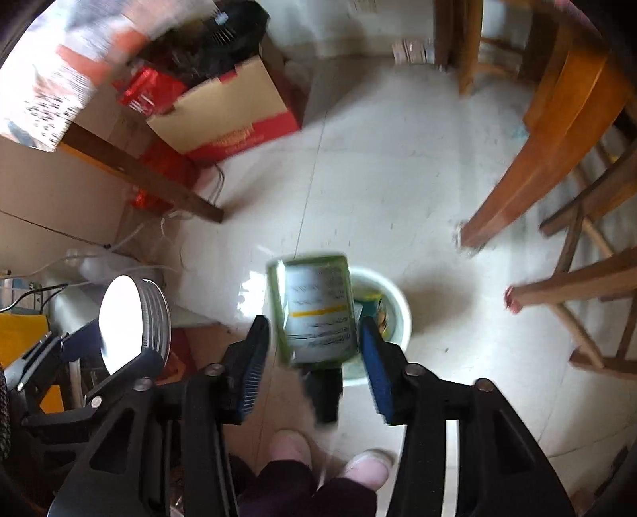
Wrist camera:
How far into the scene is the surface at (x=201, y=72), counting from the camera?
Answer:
about 15.7 inches
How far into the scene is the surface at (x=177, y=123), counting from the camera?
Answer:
about 20.2 inches
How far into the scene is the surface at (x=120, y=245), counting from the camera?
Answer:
about 28.7 inches
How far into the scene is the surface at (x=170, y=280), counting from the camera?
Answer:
about 27.8 inches
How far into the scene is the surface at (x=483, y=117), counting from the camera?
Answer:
about 19.4 inches
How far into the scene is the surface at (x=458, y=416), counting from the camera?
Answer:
about 2.5 inches
